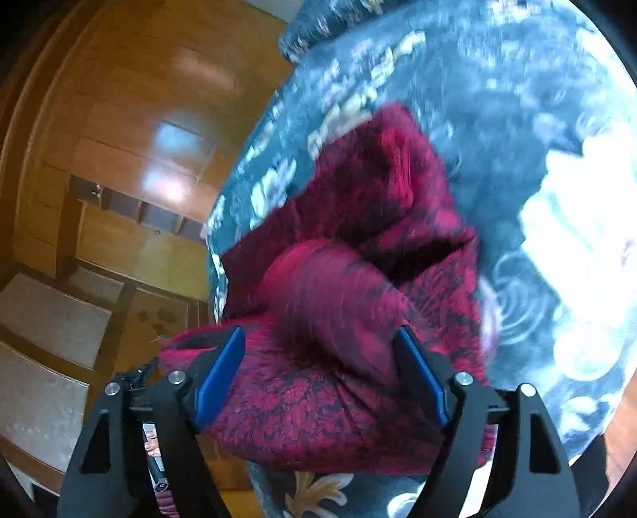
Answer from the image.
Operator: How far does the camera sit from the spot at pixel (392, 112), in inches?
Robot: 7.5 in.
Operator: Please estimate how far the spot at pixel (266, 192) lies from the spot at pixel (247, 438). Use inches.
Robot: Around 21.5 in, point to point.
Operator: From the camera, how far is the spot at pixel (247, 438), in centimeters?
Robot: Depth: 10.8 cm.
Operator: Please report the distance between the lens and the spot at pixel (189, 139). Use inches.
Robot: Estimated at 66.1 in.
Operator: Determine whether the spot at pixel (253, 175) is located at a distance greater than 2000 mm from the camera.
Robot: No
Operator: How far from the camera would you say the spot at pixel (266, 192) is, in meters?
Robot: Its depth is about 0.570 m.
